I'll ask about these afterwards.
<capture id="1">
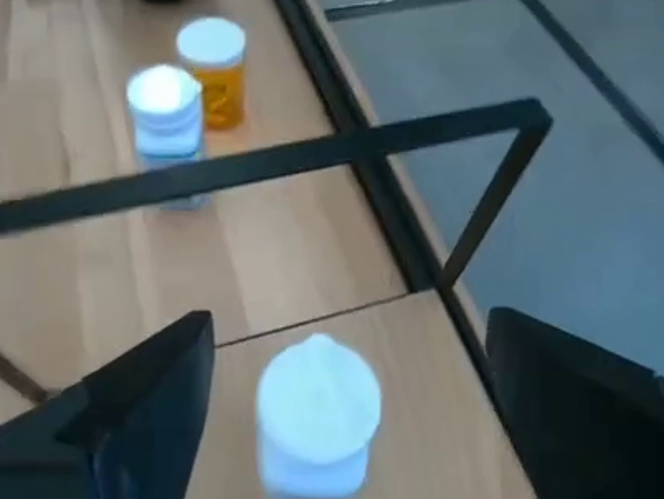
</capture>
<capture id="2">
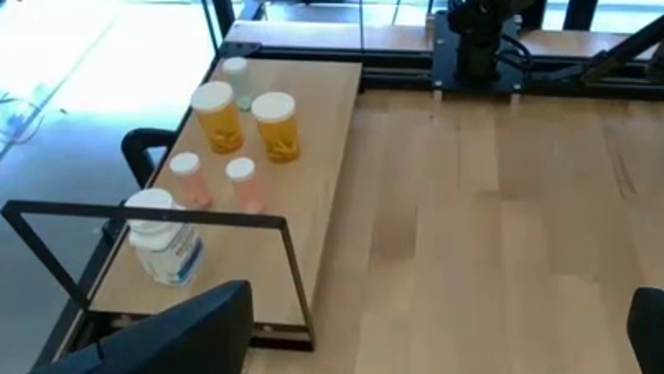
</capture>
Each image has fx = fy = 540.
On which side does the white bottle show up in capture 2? left
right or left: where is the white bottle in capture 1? left
